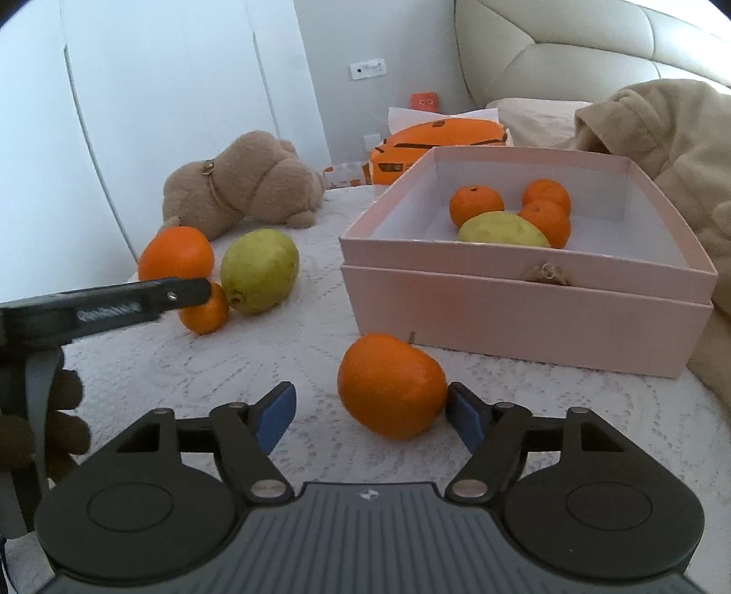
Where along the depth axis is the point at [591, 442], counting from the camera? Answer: 7 centimetres.
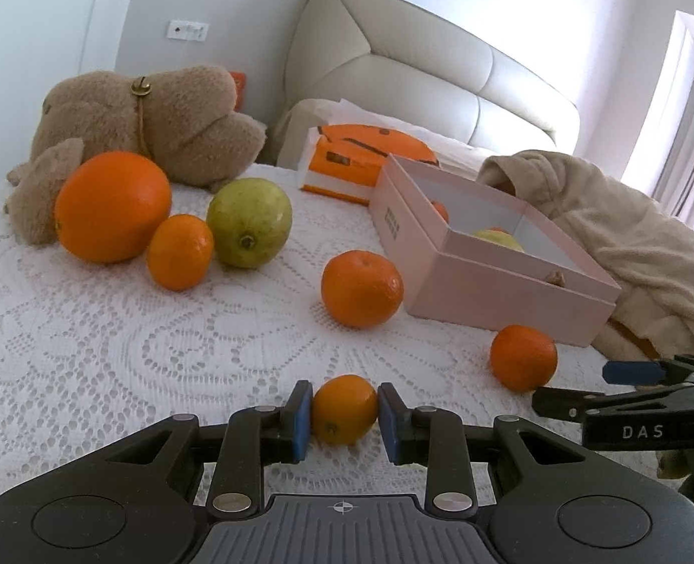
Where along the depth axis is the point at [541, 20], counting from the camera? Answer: 158 centimetres.
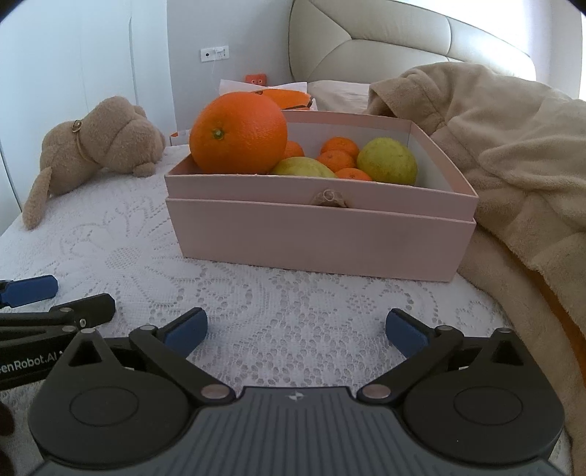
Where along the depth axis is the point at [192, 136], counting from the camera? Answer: 16 centimetres.
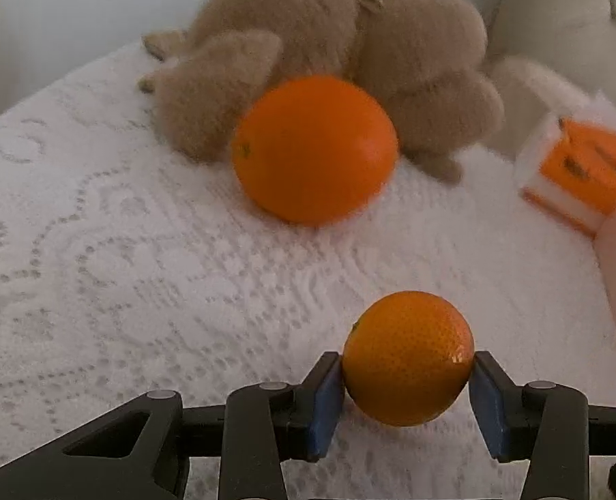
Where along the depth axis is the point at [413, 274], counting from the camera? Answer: 25 centimetres.
